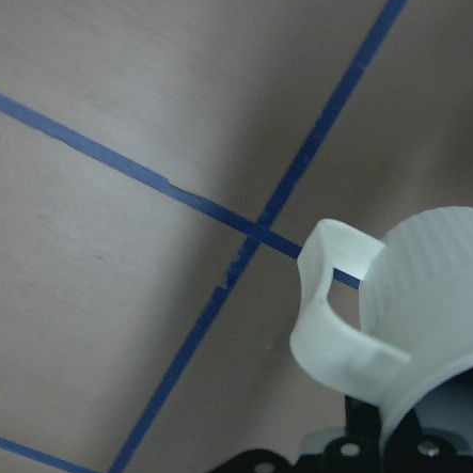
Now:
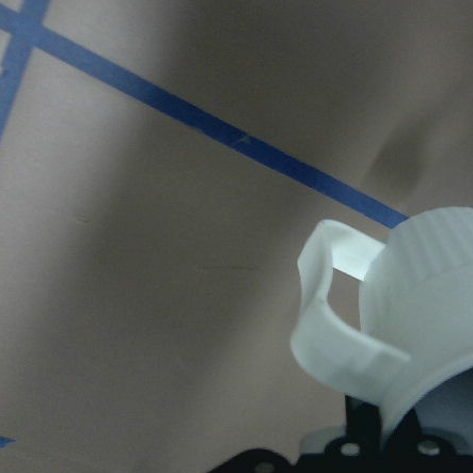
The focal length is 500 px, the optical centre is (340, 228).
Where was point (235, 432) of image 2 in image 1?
out of view
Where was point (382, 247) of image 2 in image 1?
moved
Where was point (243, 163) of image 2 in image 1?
hidden
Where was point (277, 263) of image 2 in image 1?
hidden
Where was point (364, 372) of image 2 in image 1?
moved
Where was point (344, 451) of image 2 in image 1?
on the gripper
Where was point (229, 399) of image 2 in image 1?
hidden
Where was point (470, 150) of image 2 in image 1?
out of view
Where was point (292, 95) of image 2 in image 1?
hidden
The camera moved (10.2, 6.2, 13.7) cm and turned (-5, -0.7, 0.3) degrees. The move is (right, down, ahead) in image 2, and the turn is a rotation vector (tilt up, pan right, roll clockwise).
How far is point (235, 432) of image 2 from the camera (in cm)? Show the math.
Same point in image 1: out of view, so can't triangulate
Depth by eye ≈ 32.4 cm
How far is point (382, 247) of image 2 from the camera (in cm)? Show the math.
Same point in image 1: it moved, so can't triangulate
Depth by eye ≈ 20.2 cm
